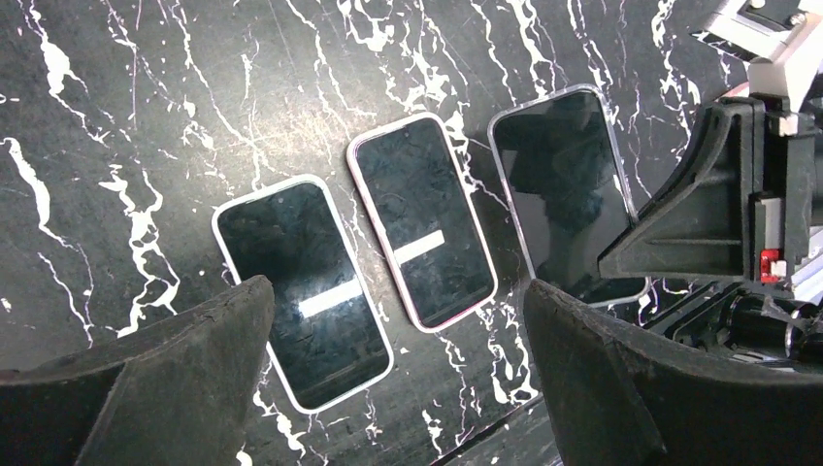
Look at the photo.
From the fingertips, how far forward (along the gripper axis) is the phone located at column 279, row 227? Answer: Looks like 9.3 centimetres.
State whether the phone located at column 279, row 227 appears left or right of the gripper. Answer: Left, as far as I can tell.
